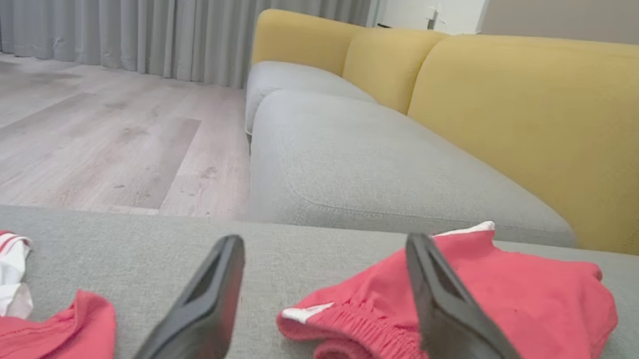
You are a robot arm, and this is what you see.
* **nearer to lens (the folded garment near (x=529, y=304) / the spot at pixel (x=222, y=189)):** The folded garment near (x=529, y=304)
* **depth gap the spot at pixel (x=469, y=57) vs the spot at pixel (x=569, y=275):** 1.02 m
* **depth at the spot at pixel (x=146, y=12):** 3.31 m
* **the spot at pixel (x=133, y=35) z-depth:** 3.35 m
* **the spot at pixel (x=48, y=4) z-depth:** 3.17 m
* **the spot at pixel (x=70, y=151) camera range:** 1.54 m
